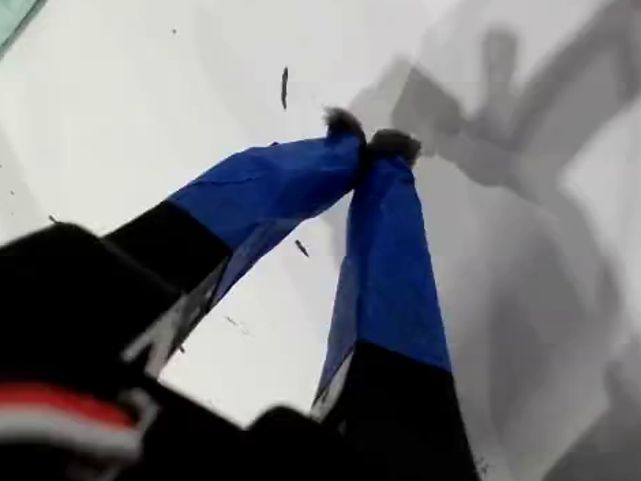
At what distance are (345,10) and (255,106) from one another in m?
0.044

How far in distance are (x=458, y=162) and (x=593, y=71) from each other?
0.130ft

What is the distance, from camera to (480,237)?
17.0 centimetres

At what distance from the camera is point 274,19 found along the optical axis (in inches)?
7.61

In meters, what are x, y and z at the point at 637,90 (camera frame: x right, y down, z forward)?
(0.068, -0.032, 0.139)

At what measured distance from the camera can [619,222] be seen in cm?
14.8

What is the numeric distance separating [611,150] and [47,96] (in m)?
0.220

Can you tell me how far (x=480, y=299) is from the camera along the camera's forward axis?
0.175 metres

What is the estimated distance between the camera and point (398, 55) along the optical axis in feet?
0.562

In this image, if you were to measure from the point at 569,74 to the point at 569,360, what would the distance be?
0.070 m

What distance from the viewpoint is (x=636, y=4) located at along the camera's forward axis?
135mm

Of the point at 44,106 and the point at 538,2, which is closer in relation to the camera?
the point at 538,2

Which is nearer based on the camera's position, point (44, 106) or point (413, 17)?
point (413, 17)

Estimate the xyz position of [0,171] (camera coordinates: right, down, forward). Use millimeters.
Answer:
(-144, -32, 313)

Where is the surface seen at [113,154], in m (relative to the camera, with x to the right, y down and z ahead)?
(-0.077, -0.032, 0.256)

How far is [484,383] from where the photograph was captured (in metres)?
0.181

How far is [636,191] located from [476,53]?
4.9cm

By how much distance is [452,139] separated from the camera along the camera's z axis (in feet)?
0.552

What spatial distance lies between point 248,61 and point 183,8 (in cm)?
3.2

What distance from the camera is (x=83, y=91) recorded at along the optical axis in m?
0.258

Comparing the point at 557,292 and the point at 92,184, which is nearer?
the point at 557,292
